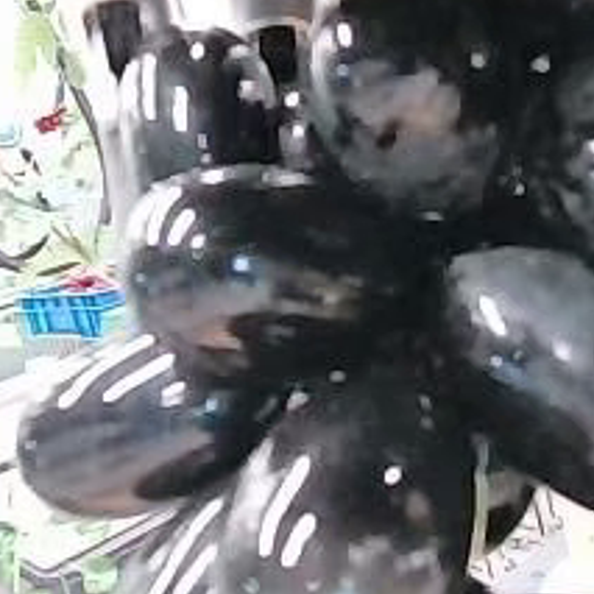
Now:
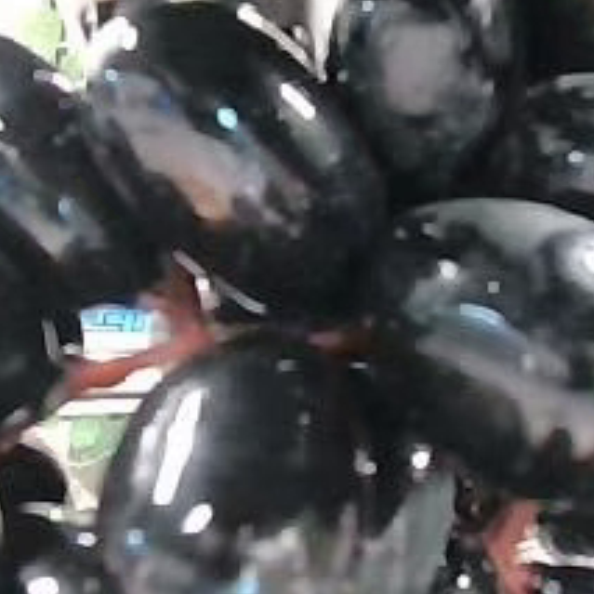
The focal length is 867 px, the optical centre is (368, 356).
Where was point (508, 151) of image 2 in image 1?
moved
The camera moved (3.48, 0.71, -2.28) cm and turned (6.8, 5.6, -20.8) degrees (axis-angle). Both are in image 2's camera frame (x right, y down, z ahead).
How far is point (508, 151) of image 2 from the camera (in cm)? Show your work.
Match in image 1: it moved, so can't triangulate
Estimated depth ~ 8.7 cm
